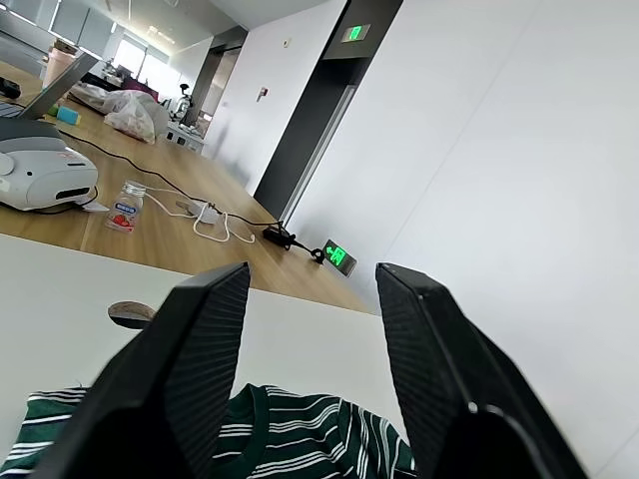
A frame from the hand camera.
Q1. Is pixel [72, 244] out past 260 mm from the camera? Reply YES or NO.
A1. YES.

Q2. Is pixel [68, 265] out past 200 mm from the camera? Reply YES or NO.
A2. YES.

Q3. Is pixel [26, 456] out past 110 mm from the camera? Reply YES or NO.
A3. YES.

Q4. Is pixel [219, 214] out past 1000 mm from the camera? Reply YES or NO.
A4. NO.

